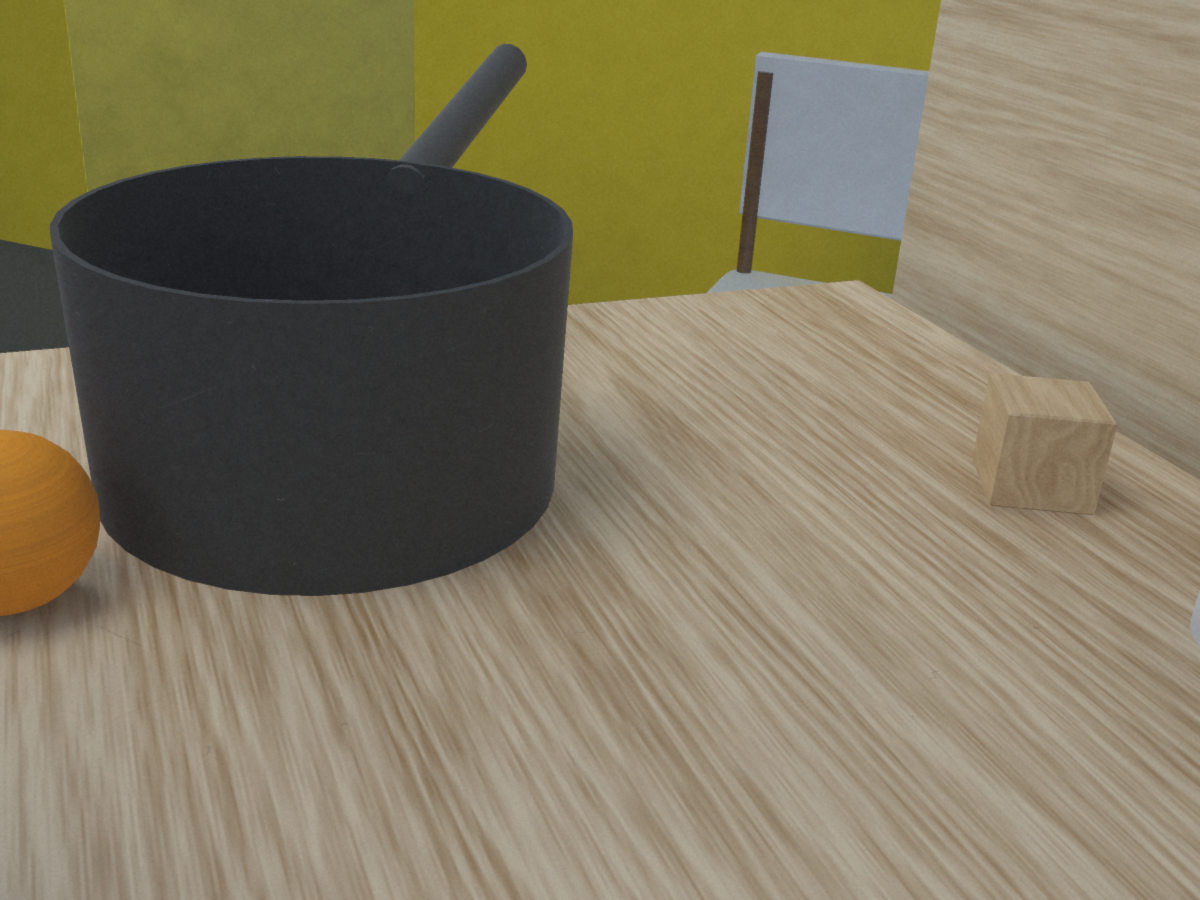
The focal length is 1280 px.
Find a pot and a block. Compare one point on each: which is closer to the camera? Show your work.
Pot: at (320, 389), depth ≈ 43.4 cm
Block: at (1043, 444), depth ≈ 55.0 cm
Depths: 43.4 < 55.0
Closer to the camera: pot
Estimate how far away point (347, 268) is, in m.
0.615
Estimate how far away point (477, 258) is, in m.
0.595
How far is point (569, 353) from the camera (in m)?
0.699
